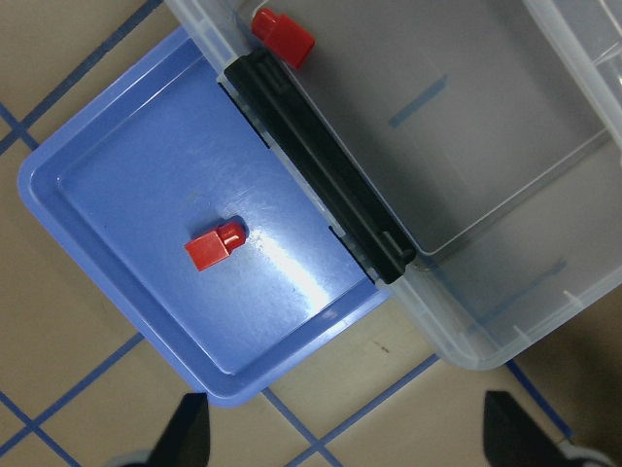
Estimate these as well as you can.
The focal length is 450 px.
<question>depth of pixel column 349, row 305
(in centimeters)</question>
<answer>About 48.8 centimeters</answer>
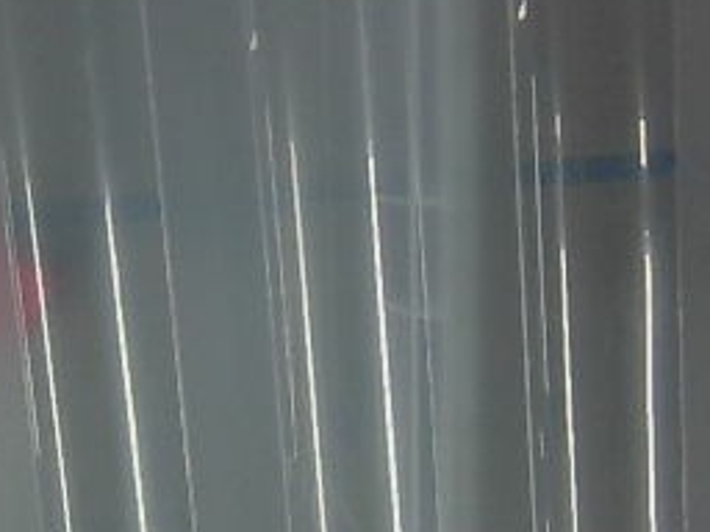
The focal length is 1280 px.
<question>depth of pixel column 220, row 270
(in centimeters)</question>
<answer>About 31.1 centimeters</answer>
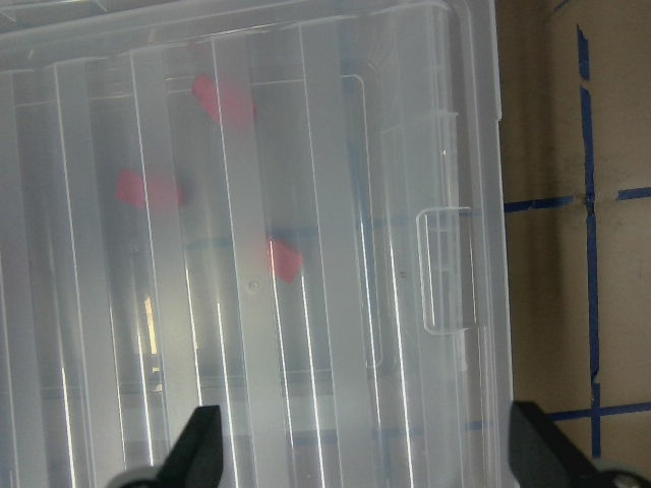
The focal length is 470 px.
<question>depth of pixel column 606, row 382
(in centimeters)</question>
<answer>About 51.3 centimeters</answer>
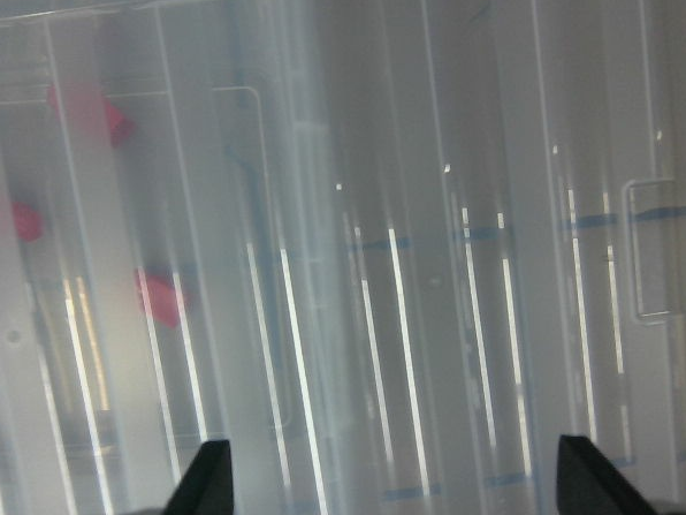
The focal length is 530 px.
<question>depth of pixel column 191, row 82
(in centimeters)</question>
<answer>About 30.2 centimeters</answer>
